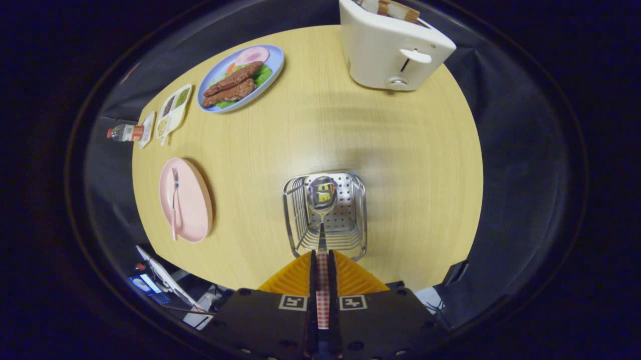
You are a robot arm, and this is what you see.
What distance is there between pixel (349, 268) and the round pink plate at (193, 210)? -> It comes to 346 mm.
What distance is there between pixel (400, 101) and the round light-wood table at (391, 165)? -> It comes to 129 mm.
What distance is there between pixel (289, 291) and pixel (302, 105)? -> It comes to 268 mm.
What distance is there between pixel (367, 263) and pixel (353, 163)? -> It comes to 202 mm.
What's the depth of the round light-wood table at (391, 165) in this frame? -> 228 mm from the camera.
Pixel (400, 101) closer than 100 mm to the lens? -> No.
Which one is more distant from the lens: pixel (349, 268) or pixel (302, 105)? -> The more distant is pixel (302, 105).
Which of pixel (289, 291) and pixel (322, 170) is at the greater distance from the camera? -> Looks like pixel (322, 170).
